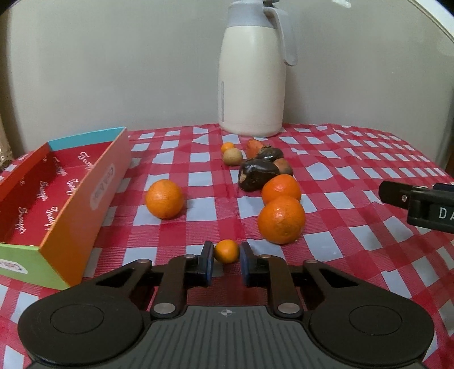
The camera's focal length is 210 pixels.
### How wide does the big orange at (281, 219) measure? Report lengths in inches.
1.5 in

### How wide does the lone orange at (164, 198) measure? Report lengths in inches.
1.5 in

### How much is the distance from the red checked tablecloth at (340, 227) to the open cardboard box at (84, 215)? Report lengths in inches.
9.9 in

### Which is farther away in this picture, the cream thermos jug or the tiny orange fruit?
The cream thermos jug

